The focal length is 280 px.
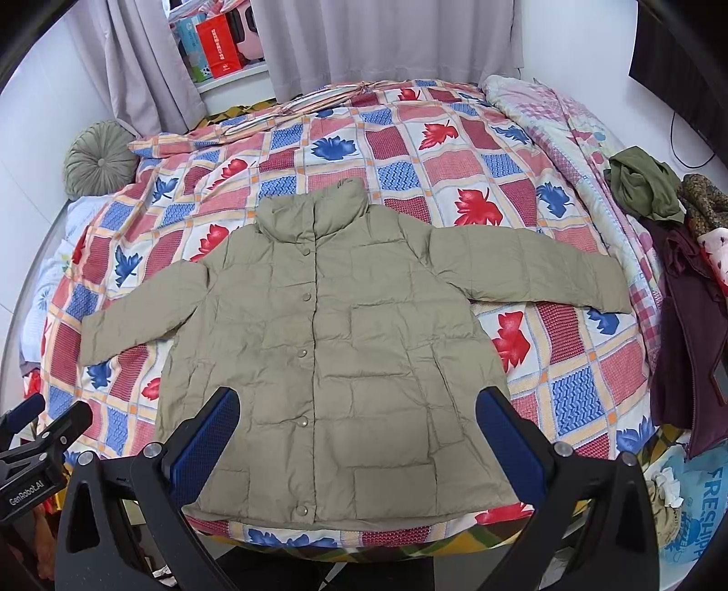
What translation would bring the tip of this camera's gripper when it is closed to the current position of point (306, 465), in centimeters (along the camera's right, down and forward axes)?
(-6.4, 15.9, 18.7)

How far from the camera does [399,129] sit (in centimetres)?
67.2

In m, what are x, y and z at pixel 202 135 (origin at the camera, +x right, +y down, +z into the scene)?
(-0.537, -0.613, 0.727)

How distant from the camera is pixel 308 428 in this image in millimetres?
353

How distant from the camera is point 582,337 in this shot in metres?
0.377

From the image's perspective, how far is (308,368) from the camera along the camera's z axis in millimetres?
398

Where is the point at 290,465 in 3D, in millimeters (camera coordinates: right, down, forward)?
(-86, 200, 318)

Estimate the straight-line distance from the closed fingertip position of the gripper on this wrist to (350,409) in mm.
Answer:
253

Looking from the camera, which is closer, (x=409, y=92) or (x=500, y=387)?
(x=500, y=387)

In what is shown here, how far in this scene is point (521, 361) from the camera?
14.70 inches

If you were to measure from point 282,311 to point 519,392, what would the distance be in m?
0.397

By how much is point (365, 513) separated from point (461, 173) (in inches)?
26.75

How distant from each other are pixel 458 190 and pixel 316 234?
12.85 inches

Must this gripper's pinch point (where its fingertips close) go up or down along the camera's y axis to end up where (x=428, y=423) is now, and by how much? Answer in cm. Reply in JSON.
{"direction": "down", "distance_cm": 11.1}

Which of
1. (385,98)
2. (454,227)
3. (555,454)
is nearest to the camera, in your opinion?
(555,454)

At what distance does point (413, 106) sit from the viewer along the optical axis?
71.3cm

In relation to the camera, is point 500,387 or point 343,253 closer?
point 500,387

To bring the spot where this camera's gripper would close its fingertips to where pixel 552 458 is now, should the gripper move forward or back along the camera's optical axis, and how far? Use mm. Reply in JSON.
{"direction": "back", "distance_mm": 69}

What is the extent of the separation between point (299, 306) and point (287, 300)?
24mm

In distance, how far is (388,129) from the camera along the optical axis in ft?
2.228

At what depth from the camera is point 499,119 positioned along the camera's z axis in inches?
27.78

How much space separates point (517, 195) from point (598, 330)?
1.116 ft

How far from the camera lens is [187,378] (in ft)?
1.329

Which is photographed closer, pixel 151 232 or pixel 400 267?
pixel 400 267

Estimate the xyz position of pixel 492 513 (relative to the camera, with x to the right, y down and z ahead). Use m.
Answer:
(0.185, 0.276, 0.275)

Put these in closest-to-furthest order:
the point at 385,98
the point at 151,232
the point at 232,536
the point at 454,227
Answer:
the point at 232,536 < the point at 454,227 < the point at 151,232 < the point at 385,98

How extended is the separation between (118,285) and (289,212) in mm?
526
